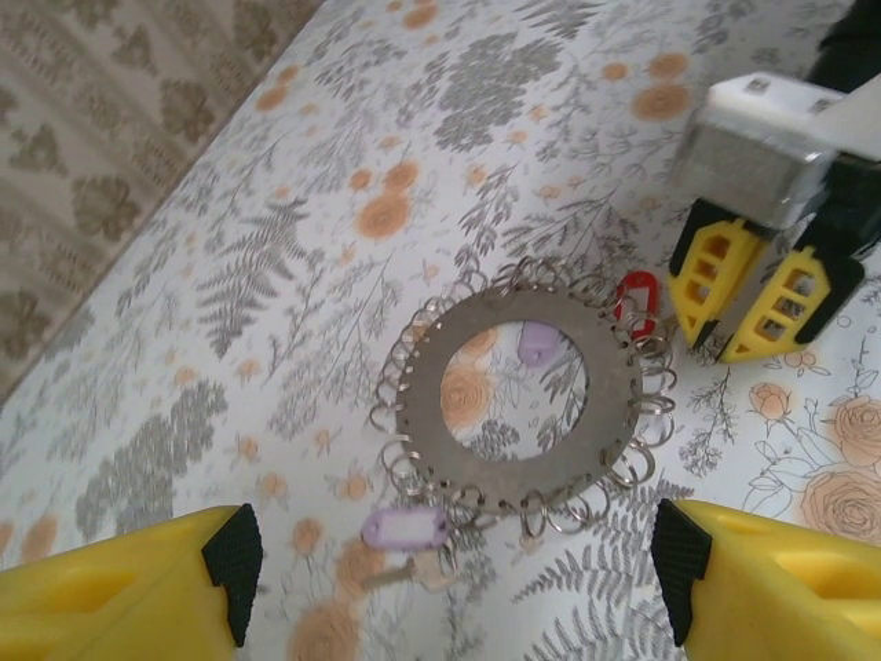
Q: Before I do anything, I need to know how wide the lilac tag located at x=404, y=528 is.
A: 2.3 centimetres.
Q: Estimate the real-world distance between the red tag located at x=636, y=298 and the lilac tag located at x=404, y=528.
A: 18.3 centimetres.
